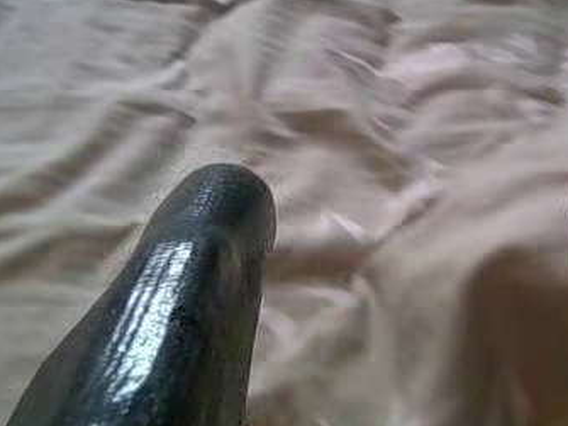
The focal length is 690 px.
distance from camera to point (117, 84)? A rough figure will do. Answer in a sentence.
The camera is separated from point (117, 84) by 50 cm.

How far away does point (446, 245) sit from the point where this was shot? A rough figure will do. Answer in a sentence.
Looking through the camera, point (446, 245) is about 31 cm away.

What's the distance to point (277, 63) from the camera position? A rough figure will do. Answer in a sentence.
Point (277, 63) has a depth from the camera of 51 cm.

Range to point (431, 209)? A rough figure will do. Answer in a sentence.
The distance between the lens and point (431, 209) is 35 cm.

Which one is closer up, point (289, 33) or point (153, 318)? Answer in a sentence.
For point (289, 33) versus point (153, 318), closer to the camera is point (153, 318).

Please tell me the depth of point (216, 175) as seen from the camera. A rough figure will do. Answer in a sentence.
Seen from the camera, point (216, 175) lies at a depth of 10 cm.

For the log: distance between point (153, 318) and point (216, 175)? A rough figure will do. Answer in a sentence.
Measured point to point, point (153, 318) and point (216, 175) are 4 cm apart.

